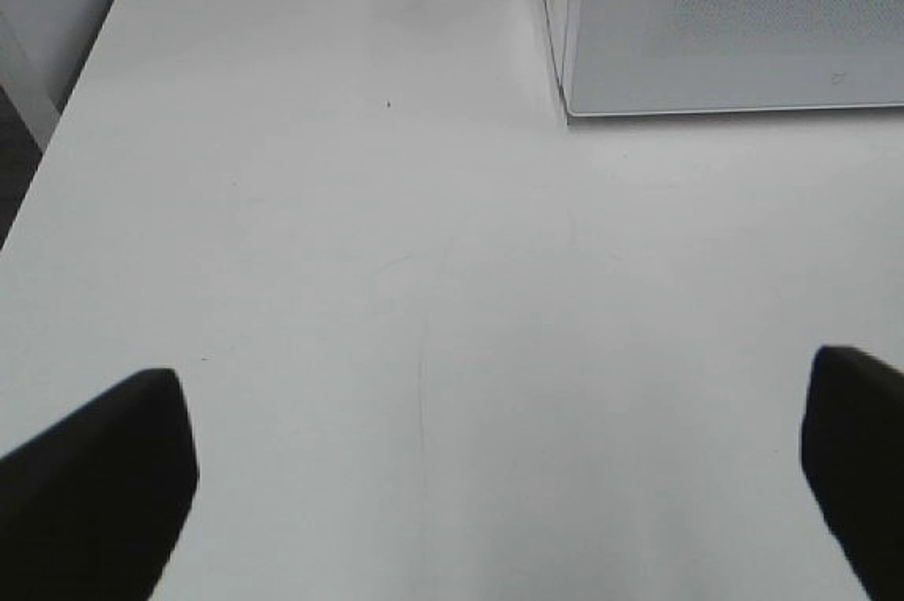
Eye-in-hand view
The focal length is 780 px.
Along the gripper's pointing direction, the microwave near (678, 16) lies ahead of the fingertips by 388 mm.
Aiming the tool tip at the microwave without moving forward requires 112 mm to the right and 45 mm up.
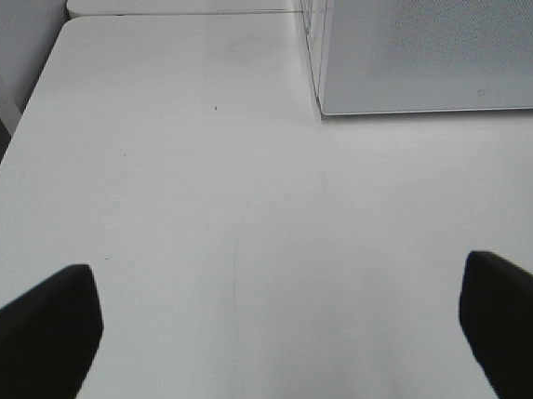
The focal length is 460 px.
Along the gripper's pointing direction, the microwave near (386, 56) lies ahead of the fingertips by 389 mm.
Aiming the tool tip at the microwave without moving forward requires 112 mm to the right and 45 mm up.
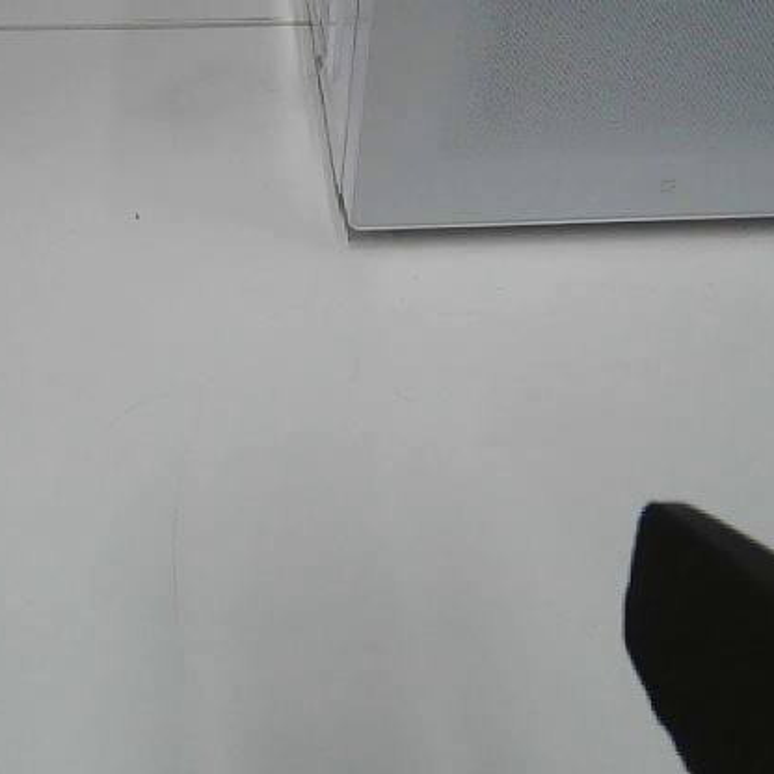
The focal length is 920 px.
Along the gripper's pointing direction, the microwave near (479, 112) lies ahead of the fingertips by 388 mm.
Aiming the tool tip at the microwave without moving forward requires 112 mm to the right and 45 mm up.
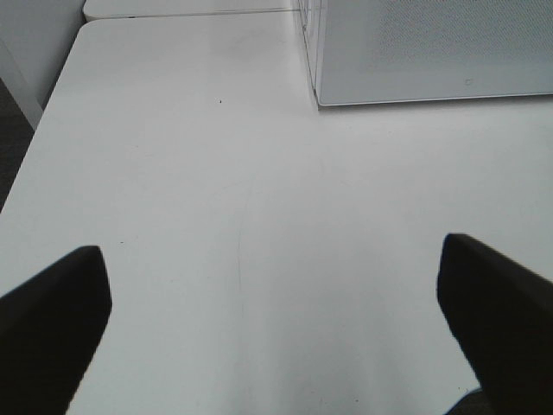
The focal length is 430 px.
Along the gripper's pointing direction, the microwave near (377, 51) lies ahead of the fingertips by 386 mm.
Aiming the tool tip at the microwave without moving forward requires 117 mm to the right and 46 mm up.
